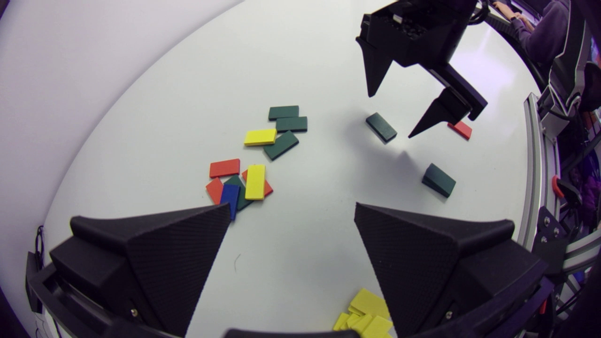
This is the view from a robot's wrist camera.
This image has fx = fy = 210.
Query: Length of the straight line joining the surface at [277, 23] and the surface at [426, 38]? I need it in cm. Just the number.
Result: 42.8
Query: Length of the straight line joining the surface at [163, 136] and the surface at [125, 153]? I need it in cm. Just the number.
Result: 10.9
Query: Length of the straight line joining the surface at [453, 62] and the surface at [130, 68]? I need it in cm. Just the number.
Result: 81.6
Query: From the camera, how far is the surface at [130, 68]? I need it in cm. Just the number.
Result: 45.7
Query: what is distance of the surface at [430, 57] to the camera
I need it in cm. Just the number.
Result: 13.9
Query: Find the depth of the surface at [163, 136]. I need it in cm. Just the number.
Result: 32.5
